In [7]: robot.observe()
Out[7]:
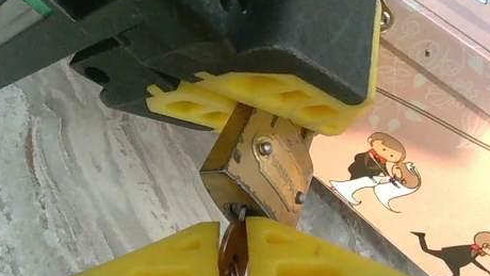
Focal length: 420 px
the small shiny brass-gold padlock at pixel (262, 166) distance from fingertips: 0.7 inches.
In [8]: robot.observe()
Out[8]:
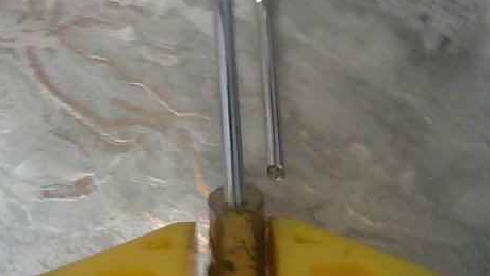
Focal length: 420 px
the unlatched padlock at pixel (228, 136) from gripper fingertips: 0.9 inches.
